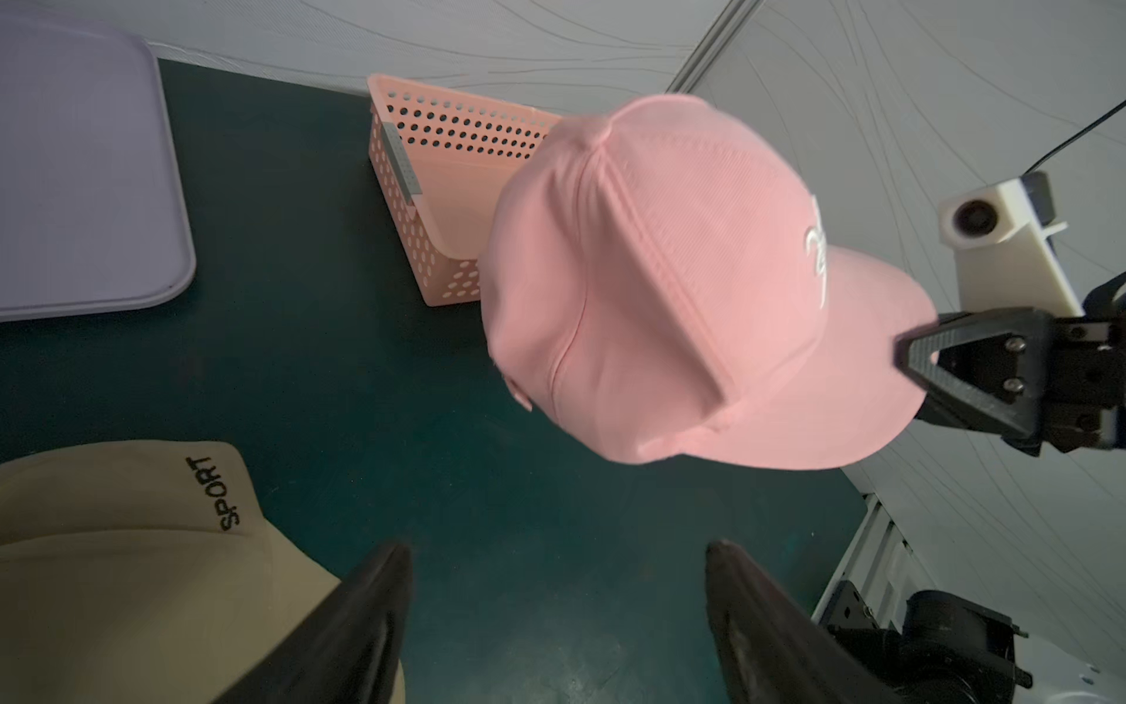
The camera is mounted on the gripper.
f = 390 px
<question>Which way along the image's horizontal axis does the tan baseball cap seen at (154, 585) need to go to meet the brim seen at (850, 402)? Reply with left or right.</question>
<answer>right</answer>
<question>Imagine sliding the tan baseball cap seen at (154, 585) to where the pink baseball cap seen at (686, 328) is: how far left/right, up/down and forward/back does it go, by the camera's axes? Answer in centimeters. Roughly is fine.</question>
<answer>right by 22 centimeters, then up by 11 centimeters, then back by 3 centimeters</answer>
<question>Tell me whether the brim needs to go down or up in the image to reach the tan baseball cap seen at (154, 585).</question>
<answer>down</answer>
